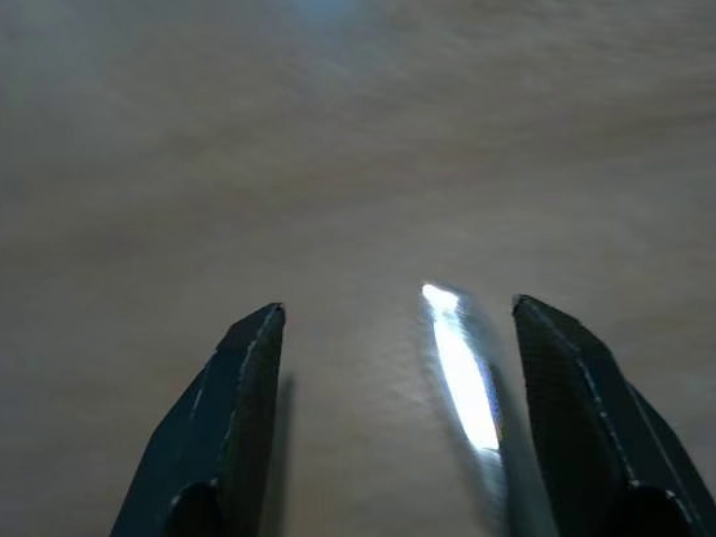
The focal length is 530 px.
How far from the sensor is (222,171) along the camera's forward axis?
0.20 meters

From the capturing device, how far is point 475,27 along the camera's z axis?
21.5 cm

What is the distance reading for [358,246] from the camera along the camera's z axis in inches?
6.89

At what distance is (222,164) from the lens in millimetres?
196

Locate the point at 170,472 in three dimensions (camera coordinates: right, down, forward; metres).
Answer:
(-0.023, 0.025, 0.066)

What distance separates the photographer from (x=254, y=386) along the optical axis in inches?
3.35

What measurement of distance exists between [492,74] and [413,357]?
0.390ft

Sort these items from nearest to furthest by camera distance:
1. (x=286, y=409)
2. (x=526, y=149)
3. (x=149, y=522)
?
1. (x=149, y=522)
2. (x=286, y=409)
3. (x=526, y=149)

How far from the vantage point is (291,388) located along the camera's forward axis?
0.15 metres

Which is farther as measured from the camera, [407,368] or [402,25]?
[402,25]

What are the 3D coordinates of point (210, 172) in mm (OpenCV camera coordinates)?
(-55, -36, 195)

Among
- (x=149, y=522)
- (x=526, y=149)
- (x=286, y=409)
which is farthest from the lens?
(x=526, y=149)

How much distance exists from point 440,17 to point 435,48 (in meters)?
0.02

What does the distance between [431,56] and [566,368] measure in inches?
6.39

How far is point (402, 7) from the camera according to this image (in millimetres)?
223

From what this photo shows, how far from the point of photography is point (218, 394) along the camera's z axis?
77 mm

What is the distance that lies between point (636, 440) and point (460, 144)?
0.14 metres

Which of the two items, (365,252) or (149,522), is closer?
(149,522)

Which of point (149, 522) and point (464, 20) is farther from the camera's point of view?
point (464, 20)

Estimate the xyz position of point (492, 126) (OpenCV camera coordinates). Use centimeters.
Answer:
(4.9, -5.3, 19.3)

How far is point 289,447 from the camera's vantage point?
0.14 meters

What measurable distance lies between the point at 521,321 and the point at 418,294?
59 mm
